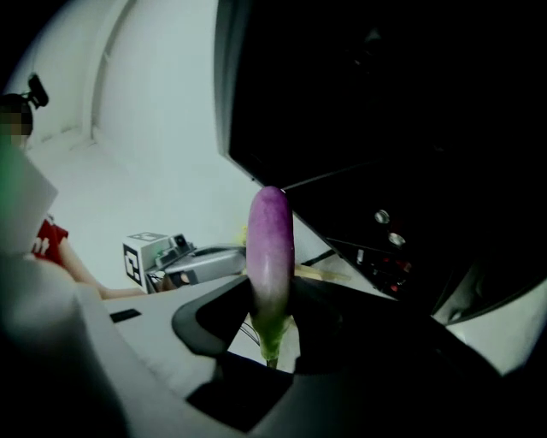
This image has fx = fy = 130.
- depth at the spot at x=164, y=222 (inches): 34
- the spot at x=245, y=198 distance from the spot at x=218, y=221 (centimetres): 35
